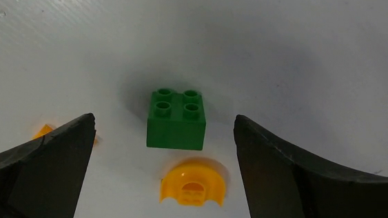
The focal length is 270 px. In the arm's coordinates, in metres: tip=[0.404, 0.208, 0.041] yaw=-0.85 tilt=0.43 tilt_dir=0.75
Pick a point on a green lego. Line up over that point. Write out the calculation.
Green lego: at (178, 129)
Going straight down, the gripper lands at: (163, 120)
Error right in the picture ≈ 0.008 m
Error up in the picture ≈ -0.003 m
Picture right, in the arm's axes = (cos(yaw), sin(yaw)) = (cos(-0.85), sin(-0.85)) = (0.660, -0.751)
Picture up, in the arm's axes = (-sin(yaw), cos(yaw)) = (0.751, 0.660)
Move = error right × picture right + error up × picture up = 0.008 × (0.660, -0.751) + (-0.003) × (0.751, 0.660) = (0.003, -0.008) m
New position = tip + move = (0.404, 0.208) + (0.003, -0.008) = (0.407, 0.200) m
Length of the move = √(0.003² + (-0.008)²) = 0.009 m
Lined up before moving (within 0.02 m)? 0.009 < 0.02, so yes
